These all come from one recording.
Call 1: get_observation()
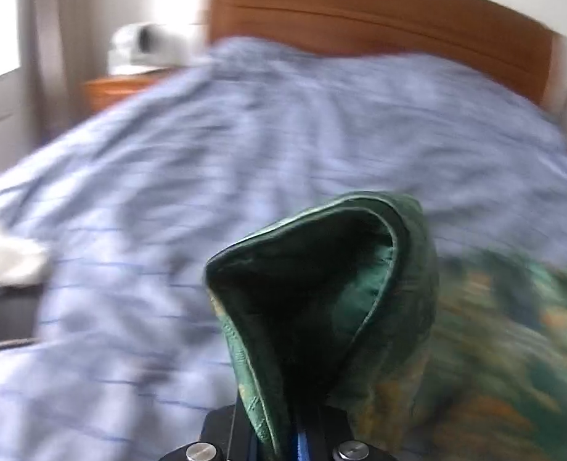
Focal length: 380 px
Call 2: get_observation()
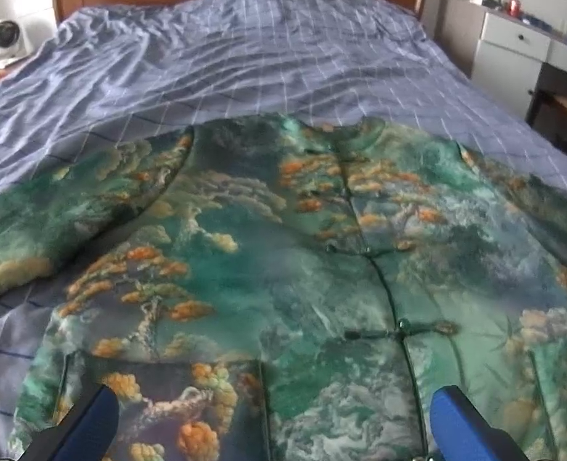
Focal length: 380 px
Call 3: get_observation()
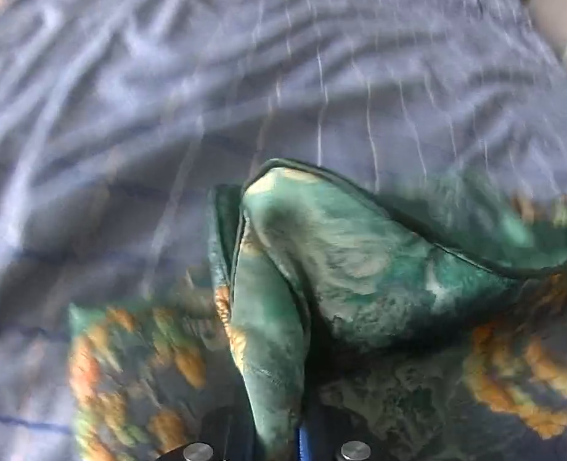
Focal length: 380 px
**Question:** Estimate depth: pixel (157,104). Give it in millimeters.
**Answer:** The distance between the lens and pixel (157,104) is 314 mm.

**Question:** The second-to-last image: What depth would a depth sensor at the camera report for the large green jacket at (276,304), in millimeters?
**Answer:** The large green jacket at (276,304) appears at a camera distance of 278 mm.

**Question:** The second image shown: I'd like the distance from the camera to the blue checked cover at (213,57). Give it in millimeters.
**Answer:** Looking through the camera, the blue checked cover at (213,57) is about 971 mm away.

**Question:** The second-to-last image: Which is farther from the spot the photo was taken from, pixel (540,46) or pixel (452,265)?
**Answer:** Seen from the camera, of pixel (540,46) and pixel (452,265) the further one is pixel (540,46).

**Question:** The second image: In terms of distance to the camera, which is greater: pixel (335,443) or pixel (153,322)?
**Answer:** In terms of distance to the camera, between pixel (335,443) and pixel (153,322) the larger belongs to pixel (153,322).

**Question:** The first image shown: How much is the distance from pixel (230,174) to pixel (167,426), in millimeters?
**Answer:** The 3D distance between pixel (230,174) and pixel (167,426) comes to 474 mm.

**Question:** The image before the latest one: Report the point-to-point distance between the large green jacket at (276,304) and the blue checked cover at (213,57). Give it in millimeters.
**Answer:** Straight-line distance, the large green jacket at (276,304) to the blue checked cover at (213,57): 894 mm.

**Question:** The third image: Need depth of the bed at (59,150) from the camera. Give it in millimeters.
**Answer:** The distance from the camera to the bed at (59,150) comes out to 257 mm.

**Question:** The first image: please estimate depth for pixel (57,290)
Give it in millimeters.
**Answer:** Pixel (57,290) is at a depth of 395 mm.

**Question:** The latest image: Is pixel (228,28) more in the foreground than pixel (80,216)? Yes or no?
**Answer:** No.

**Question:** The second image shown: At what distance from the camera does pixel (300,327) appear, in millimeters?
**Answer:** The distance from the camera to pixel (300,327) comes out to 262 mm.

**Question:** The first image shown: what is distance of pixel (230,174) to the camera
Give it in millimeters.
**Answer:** The camera depth at pixel (230,174) is 670 mm.

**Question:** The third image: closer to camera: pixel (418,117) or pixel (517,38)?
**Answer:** In the depth comparison of pixel (418,117) and pixel (517,38), the closer one is pixel (418,117).

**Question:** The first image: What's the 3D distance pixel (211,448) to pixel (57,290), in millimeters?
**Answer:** Pixel (211,448) and pixel (57,290) sit about 412 mm from each other.

